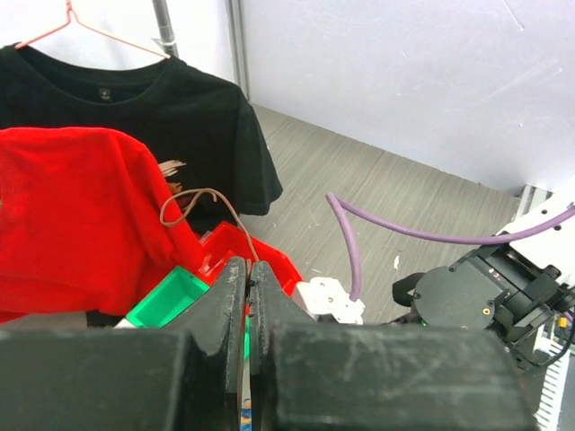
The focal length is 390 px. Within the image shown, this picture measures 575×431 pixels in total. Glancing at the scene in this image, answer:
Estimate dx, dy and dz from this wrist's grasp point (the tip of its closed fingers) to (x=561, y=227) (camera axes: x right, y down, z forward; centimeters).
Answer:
(25.2, -0.8, 20.6)

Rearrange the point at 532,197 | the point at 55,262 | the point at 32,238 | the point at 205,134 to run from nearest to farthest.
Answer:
the point at 32,238 < the point at 55,262 < the point at 205,134 < the point at 532,197

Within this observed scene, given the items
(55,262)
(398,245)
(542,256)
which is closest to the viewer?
(542,256)

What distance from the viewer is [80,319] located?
66.4 cm

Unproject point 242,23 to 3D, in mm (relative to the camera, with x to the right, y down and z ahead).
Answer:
(-112, -468, 940)

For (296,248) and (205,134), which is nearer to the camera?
(205,134)

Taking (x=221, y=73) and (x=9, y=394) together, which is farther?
(x=221, y=73)

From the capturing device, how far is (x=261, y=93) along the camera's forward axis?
106.2 centimetres

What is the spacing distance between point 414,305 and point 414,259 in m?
0.463

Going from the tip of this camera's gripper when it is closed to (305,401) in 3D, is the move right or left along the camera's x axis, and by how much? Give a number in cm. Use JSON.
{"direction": "right", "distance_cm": 1.8}

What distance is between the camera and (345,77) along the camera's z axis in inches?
35.53

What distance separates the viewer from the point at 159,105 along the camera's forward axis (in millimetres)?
508

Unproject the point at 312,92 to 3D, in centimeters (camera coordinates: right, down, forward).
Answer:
(5.9, -30.4, 97.5)

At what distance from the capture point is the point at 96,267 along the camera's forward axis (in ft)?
1.670

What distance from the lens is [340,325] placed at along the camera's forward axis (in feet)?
0.119

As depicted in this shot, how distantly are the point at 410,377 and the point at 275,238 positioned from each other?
2.469ft

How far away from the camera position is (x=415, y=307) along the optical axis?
310 millimetres

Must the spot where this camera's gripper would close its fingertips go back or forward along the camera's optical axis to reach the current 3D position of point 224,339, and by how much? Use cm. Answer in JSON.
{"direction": "back", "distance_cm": 7.8}

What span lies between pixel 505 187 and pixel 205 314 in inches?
36.97

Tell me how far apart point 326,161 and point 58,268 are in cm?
62.4

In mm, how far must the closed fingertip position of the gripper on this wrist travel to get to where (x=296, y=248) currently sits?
621

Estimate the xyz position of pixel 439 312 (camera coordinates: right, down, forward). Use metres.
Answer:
(0.114, 0.074, 0.304)

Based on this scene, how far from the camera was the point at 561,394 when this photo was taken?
0.596 m

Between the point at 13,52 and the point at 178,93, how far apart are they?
0.205 meters

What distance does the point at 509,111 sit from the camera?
0.775m

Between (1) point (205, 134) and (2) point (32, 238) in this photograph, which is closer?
(2) point (32, 238)
